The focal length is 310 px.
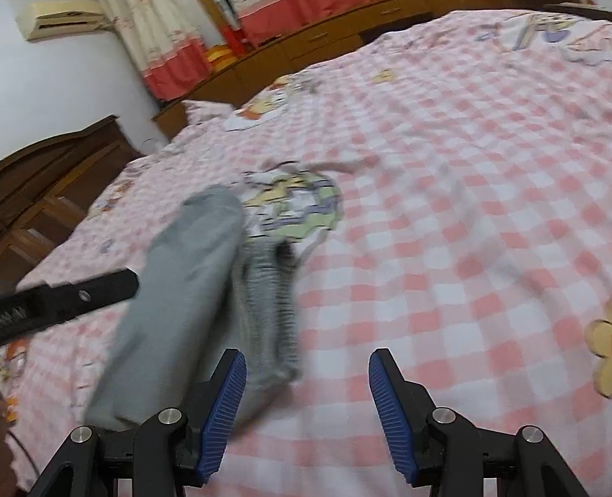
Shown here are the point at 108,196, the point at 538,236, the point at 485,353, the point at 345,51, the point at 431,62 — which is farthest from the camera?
the point at 345,51

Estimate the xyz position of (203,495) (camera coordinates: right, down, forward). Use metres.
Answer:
(-0.063, 0.147, 0.137)

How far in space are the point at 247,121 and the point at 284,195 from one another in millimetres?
493

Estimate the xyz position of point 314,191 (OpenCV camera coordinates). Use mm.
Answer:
(9, -62, 339)

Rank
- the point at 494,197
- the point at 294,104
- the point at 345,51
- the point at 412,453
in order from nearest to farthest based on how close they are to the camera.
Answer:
the point at 412,453 < the point at 494,197 < the point at 294,104 < the point at 345,51

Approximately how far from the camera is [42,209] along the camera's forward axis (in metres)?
0.985

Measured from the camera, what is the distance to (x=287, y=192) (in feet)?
1.198

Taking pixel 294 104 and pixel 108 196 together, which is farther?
pixel 108 196

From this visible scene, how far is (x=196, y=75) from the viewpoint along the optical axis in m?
2.053

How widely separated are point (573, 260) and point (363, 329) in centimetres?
13.4

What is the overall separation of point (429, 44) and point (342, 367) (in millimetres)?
716

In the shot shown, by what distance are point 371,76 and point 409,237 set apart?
0.463m

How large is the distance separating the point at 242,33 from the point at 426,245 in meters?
2.612

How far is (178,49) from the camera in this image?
193.2 cm

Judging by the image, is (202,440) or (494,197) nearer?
(202,440)

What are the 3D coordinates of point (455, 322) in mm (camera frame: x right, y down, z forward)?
(79, 38, 149)

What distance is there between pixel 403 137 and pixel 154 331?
30.6cm

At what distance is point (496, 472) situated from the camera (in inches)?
2.16

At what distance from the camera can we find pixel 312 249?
0.257 meters

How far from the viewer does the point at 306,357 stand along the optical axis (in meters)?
0.178

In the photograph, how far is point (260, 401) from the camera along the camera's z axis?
15.6cm

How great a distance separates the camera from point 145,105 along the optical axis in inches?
83.82

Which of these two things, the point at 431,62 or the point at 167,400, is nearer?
the point at 167,400
